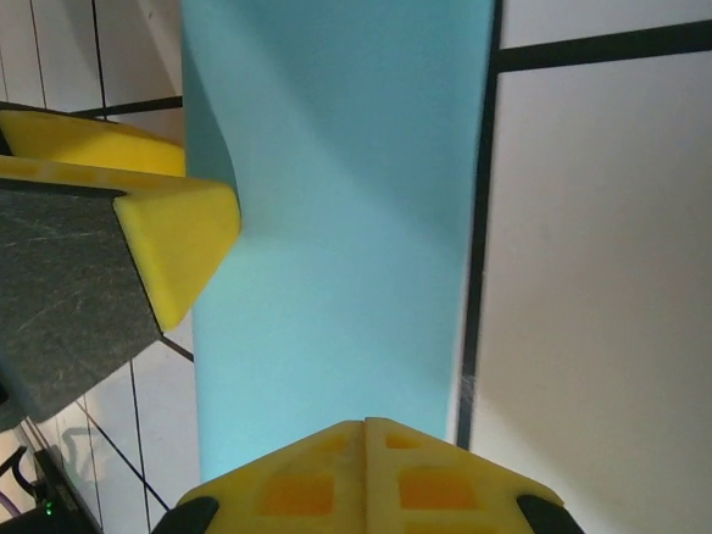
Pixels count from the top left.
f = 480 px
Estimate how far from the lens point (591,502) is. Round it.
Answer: Maybe 3 inches.
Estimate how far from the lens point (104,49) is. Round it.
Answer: Maybe 8 inches.
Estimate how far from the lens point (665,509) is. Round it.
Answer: Maybe 3 inches.
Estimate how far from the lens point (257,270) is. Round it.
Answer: Maybe 6 inches.
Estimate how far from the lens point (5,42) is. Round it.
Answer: Maybe 13 inches.
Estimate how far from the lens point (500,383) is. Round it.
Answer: Maybe 4 inches.
